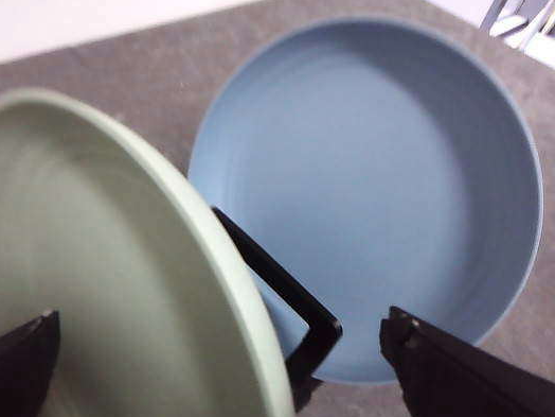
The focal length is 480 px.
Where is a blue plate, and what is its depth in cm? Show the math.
Location: (376, 185)
Edge pixels: (284, 37), (478, 341)
Apparent size = sqrt((478 - 284)^2 + (341 - 37)^2) = 361 px
True size ≈ 19.4 cm
Distance = focal length * true size / apparent size = 480 * 19.4 / 361 = 25.8 cm
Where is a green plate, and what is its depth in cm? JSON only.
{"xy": [89, 290], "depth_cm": 21.4}
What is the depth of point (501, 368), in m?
0.080
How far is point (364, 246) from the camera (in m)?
0.280
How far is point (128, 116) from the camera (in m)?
0.465
